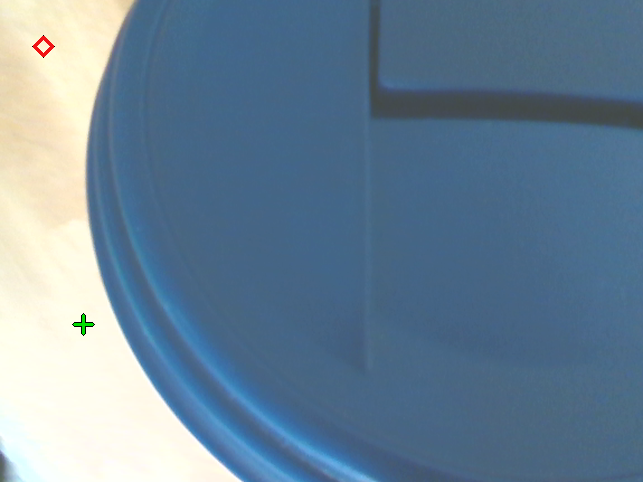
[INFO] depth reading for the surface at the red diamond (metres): 0.373
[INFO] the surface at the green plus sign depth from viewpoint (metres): 0.452
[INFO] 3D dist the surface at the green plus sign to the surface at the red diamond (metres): 0.181
